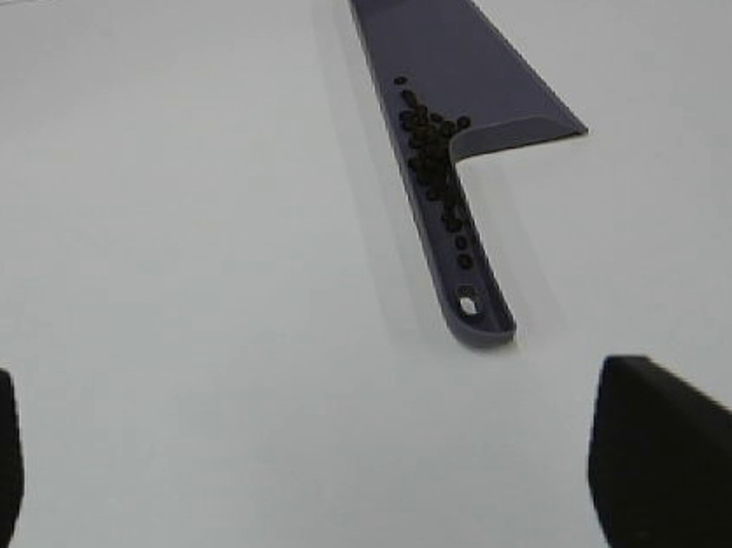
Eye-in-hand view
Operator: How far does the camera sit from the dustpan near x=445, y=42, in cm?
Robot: About 60.3 cm
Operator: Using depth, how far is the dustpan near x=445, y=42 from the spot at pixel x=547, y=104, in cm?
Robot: About 9.2 cm
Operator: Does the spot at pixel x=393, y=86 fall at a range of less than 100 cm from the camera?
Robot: Yes
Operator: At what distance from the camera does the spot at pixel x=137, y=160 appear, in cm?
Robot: About 55.2 cm
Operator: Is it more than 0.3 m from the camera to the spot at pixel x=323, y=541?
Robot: Yes
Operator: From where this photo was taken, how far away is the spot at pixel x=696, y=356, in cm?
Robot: About 43.6 cm
